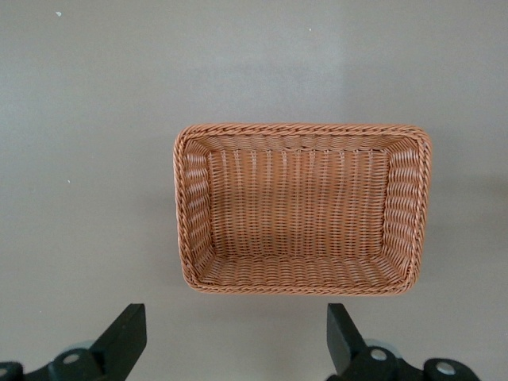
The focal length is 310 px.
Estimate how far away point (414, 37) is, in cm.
43.2
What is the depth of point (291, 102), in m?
0.455
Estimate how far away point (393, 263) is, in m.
0.464
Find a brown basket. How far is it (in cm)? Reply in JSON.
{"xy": [291, 208], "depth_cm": 47.9}
